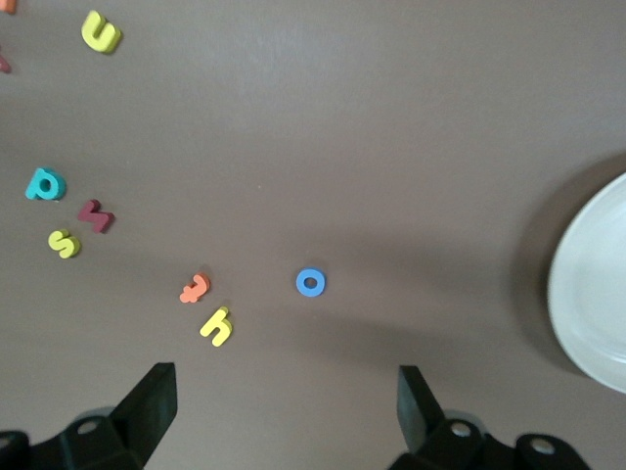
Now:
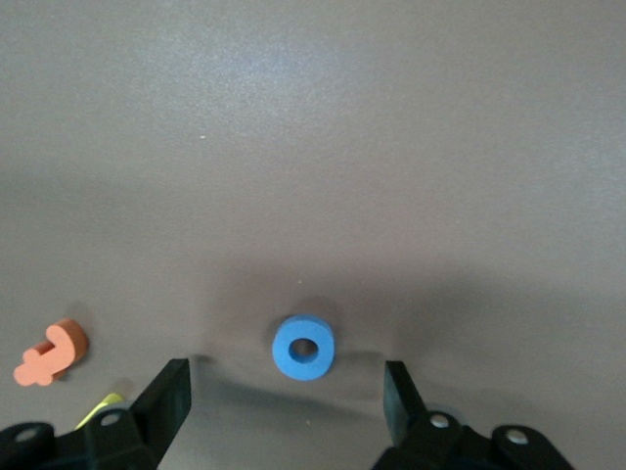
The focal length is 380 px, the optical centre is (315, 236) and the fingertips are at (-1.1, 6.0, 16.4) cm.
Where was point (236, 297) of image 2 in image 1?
[278, 259]
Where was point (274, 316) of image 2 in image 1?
[296, 268]
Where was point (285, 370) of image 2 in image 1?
[302, 292]
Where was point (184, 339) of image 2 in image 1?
[255, 280]
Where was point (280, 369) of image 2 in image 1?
[300, 292]
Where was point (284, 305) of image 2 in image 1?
[300, 263]
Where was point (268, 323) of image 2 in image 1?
[293, 272]
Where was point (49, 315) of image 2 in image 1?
[193, 269]
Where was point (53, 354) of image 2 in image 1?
[196, 288]
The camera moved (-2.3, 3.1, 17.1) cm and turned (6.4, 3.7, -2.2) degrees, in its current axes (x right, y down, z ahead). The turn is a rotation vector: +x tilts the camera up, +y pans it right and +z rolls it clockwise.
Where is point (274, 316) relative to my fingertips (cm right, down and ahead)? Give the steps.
Match in image 1: (296, 268)
Lens distortion: small
With the camera's turn undone = (296, 268) rotated by (-6.4, -3.7, 2.2) degrees = (269, 310)
Shift in y = 310 - 316 = -6 px, too small to triangulate
Depth by eye: about 15.6 cm
Right of the camera = (x - centre x) * depth / focal length = (274 - 315) * 15.6 / 380 = -1.7 cm
Down from the camera = (y - centre y) * depth / focal length = (316 - 236) * 15.6 / 380 = 3.3 cm
Offset = (right, down, depth) - fingertips = (-1.7, 3.3, 15.6) - (-1.1, 6.0, 16.4) = (-0.6, -2.7, -0.8) cm
Between the fingers? no
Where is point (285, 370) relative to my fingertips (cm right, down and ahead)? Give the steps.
Match in image 1: (302, 292)
Lens distortion: small
With the camera's turn undone = (302, 292) rotated by (-6.4, -3.7, 2.2) degrees = (274, 336)
Shift in y = 336 - 370 = -34 px
Pixels from centre = 336 - 236 = 100 px
Depth = (focal length * move down - pixels from centre * move ahead) / shift = (380 * 3.1 - 100 * 17.1) / (-34) = (1178 - 1710) / (-34) = -532 / (-34) = 15.6 cm
Right of the camera = (x - centre x) * depth / focal length = (285 - 315) * 15.6 / 380 = -1.2 cm
Down from the camera = (y - centre y) * depth / focal length = (370 - 236) * 15.6 / 380 = 5.5 cm
Offset = (right, down, depth) - fingertips = (-1.2, 5.5, 15.6) - (-1.1, 6.0, 16.4) = (-0.1, -0.5, -0.8) cm
Between the fingers? yes
